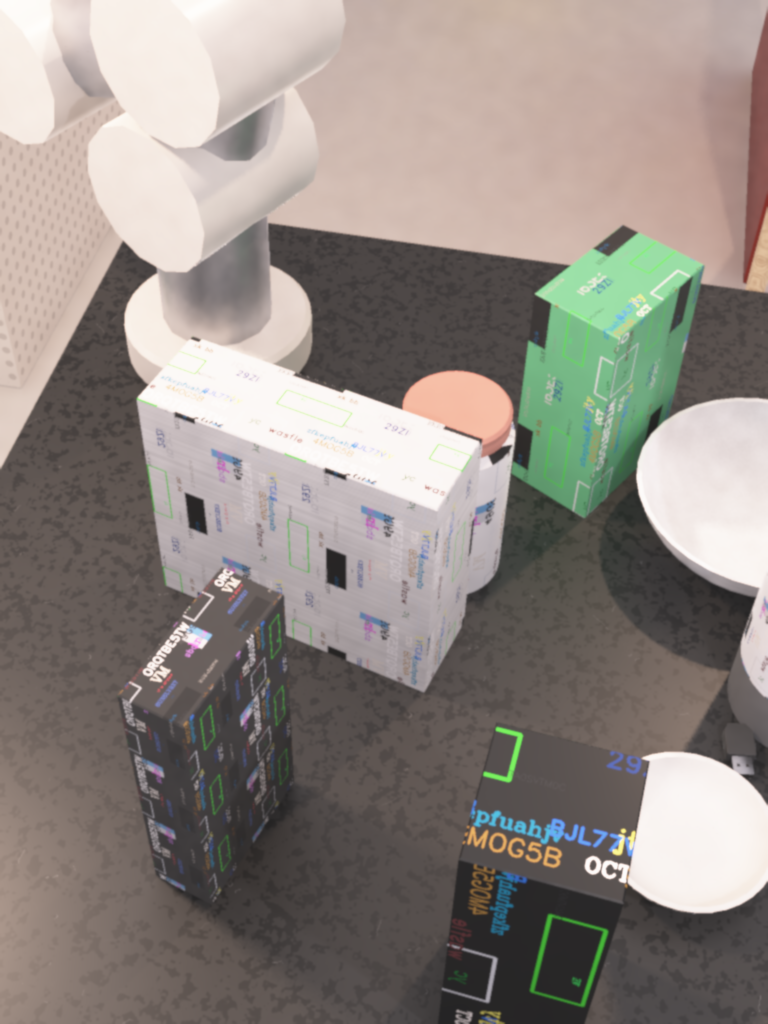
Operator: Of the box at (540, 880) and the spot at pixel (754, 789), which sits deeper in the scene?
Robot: the spot at pixel (754, 789)
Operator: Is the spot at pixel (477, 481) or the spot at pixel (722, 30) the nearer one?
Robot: the spot at pixel (477, 481)
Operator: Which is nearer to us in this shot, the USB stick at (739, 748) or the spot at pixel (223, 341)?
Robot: the USB stick at (739, 748)
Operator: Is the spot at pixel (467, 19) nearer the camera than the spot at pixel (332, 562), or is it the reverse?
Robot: the spot at pixel (332, 562)
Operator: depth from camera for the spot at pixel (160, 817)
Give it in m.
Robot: 0.708 m
